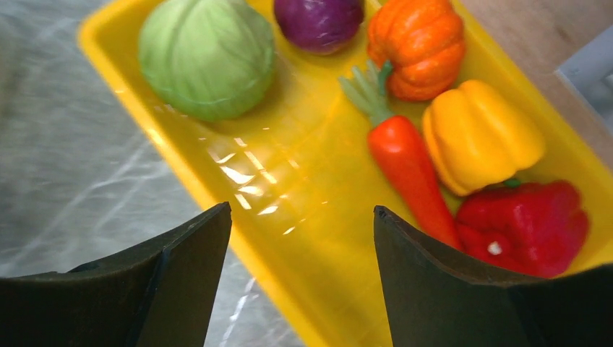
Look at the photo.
What's the forward offset of the yellow pepper from the fingertips along the tool axis? Tell me briefly. Not visible? Then just say "none".
Answer:
Estimated 8.3cm.
Lateral offset, tool tip to the tray at pixel (x=289, y=181)? Tell me briefly. Not visible? Then just say "none".
Answer:
For the tray at pixel (x=289, y=181): 1.5cm left.
Locate a red pepper with one point. Not visible? Then just say "none".
Answer:
(x=528, y=224)
